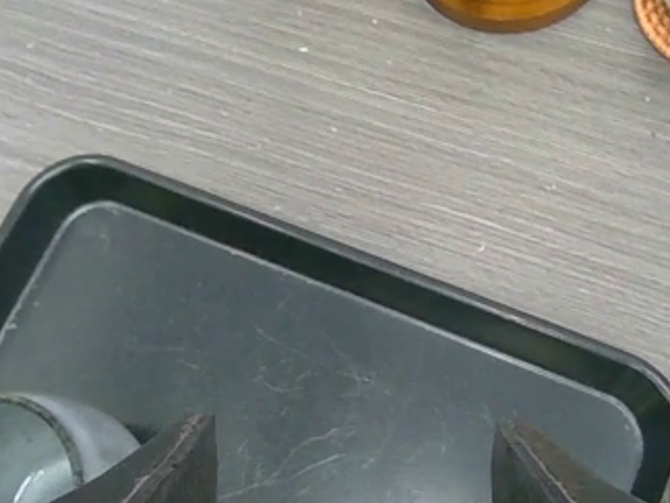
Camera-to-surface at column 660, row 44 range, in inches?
~16.9in
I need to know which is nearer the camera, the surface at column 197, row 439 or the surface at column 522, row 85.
the surface at column 197, row 439
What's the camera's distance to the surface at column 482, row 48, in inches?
~17.6in
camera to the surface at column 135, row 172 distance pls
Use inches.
~16.4in
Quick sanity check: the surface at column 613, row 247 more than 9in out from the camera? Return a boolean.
true
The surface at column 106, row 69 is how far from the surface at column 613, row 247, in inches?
~11.5in
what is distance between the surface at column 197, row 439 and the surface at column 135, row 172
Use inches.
~11.8in
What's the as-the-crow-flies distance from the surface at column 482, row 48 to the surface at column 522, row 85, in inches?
~1.2in
